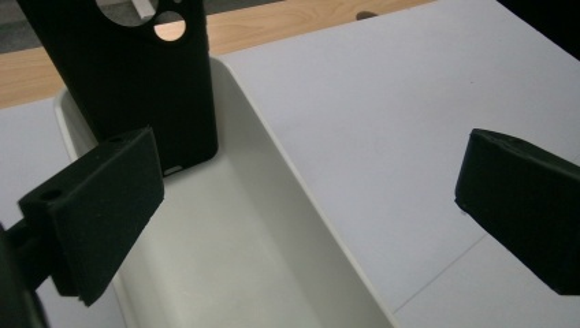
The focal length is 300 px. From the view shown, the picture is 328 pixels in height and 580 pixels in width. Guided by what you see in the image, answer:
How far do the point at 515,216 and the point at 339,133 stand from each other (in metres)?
0.231

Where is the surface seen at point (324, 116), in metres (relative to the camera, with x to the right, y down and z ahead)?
(0.036, -0.049, 0.308)

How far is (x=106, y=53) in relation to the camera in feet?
0.500

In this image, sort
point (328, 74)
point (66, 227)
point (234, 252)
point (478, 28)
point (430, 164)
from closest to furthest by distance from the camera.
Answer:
point (66, 227) < point (234, 252) < point (430, 164) < point (328, 74) < point (478, 28)

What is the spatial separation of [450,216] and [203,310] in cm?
22.5

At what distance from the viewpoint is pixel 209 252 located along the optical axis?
0.709 feet

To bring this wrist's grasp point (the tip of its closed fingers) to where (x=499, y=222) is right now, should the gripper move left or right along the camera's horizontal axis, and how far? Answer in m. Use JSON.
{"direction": "right", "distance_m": 0.050}

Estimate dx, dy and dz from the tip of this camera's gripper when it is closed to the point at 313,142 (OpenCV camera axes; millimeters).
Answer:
(18, -16, 181)

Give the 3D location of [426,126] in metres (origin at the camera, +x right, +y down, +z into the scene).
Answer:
(0.150, -0.042, 0.327)

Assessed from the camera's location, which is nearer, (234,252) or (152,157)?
(152,157)

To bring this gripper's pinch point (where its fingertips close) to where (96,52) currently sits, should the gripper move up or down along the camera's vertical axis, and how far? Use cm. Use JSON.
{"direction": "up", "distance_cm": 5.2}

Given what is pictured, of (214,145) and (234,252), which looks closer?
(234,252)

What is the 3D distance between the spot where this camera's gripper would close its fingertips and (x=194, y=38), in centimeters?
11.2

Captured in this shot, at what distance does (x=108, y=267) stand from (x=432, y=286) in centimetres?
24.1

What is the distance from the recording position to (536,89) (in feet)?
1.323

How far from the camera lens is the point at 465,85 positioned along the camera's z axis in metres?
0.379

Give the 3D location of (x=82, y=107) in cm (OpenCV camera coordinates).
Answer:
(-11.5, -3.2, 16.3)

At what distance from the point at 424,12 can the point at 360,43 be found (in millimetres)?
156

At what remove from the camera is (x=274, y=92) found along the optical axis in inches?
12.37

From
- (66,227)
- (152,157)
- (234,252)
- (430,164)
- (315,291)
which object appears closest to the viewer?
(66,227)

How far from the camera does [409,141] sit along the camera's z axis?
1.021 feet

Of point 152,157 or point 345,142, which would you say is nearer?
point 152,157

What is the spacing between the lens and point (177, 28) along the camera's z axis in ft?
1.197

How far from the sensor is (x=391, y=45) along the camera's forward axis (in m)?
0.395

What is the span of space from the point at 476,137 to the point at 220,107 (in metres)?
0.175

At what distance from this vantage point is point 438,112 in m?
0.343

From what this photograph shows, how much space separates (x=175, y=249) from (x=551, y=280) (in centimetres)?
20.6
